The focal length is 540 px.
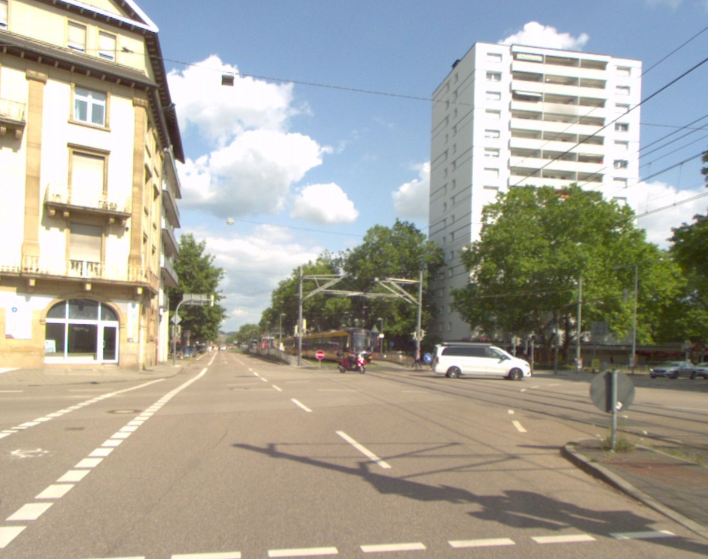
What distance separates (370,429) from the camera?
35.6 feet

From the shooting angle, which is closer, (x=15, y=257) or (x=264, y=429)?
(x=264, y=429)

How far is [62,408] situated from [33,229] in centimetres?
1649

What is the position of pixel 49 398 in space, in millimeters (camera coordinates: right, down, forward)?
(-9052, 3484, 14874)

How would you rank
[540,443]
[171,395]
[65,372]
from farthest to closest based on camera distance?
[65,372], [171,395], [540,443]

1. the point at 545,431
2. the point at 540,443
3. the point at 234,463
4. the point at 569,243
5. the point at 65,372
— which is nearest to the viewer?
the point at 234,463

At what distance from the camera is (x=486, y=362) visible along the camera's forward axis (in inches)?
1163

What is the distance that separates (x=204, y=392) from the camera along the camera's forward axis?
18.1 meters

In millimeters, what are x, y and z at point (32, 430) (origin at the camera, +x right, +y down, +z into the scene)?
(-6092, 2826, 9388)

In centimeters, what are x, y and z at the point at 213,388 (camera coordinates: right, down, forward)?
(-551, 419, 2005)

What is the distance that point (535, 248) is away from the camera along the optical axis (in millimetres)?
61160

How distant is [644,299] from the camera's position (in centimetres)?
7073

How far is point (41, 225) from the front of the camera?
25892 mm

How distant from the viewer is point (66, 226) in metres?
26.6

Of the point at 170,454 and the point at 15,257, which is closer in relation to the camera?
the point at 170,454

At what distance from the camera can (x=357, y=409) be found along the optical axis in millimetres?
14401

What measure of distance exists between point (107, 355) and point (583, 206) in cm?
5089

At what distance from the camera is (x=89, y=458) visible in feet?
24.0

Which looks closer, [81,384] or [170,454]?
[170,454]

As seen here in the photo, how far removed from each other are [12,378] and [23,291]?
449 cm

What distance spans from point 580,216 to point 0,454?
62.0m

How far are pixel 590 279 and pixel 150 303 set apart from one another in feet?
155

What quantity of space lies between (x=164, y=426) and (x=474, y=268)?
61042mm
